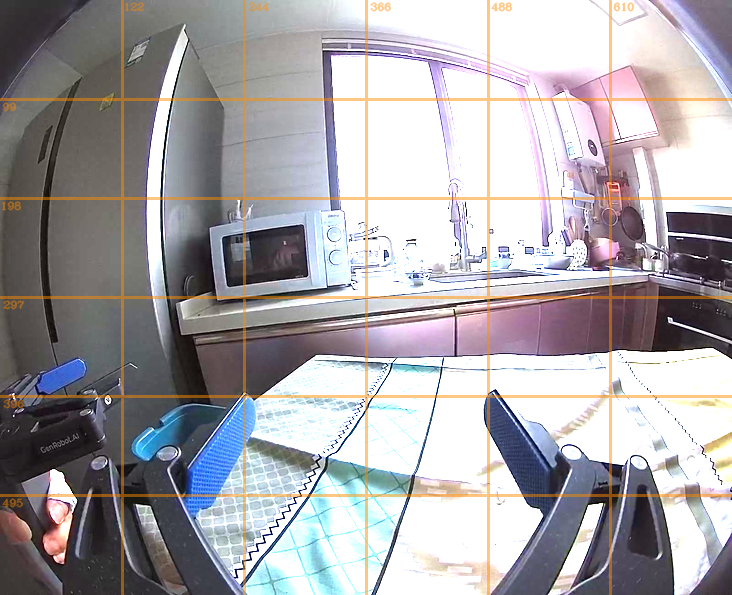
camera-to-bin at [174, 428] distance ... 16 inches.
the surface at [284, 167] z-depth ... 43 inches.
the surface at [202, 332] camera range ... 25 inches.
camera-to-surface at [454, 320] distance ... 30 inches.
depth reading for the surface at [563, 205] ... 54 inches.
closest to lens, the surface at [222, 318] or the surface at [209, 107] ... The surface at [222, 318].
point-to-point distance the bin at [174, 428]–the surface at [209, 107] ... 45 inches.
